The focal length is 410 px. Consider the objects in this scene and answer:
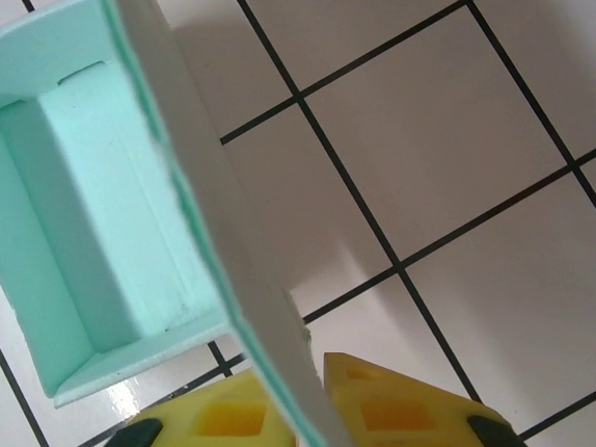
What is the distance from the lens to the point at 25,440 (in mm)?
208

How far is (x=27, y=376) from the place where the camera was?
210mm

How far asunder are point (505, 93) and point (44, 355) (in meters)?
0.25

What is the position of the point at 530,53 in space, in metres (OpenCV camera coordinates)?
(0.118, -0.086, 0.204)

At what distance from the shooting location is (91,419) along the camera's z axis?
0.21 metres

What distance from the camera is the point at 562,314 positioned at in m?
0.20

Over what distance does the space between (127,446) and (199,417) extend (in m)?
0.01

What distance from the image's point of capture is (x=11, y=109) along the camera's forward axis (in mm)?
216

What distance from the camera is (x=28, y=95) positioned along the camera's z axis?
0.699ft

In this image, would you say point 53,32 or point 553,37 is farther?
point 553,37

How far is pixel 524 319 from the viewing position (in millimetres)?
197

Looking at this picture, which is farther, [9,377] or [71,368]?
[9,377]

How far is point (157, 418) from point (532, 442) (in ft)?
0.66

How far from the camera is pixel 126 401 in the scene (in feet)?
0.68

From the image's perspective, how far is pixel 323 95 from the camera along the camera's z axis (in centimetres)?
21.0

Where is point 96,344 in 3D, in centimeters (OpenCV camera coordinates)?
(-10.2, 6.1, 20.7)

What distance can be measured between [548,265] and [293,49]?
16.8 cm

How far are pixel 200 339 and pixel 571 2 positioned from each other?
24.1 cm

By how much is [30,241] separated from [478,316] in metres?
0.22

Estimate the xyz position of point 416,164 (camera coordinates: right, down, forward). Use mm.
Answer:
(60, -29, 205)

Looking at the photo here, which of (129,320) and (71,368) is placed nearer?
(71,368)
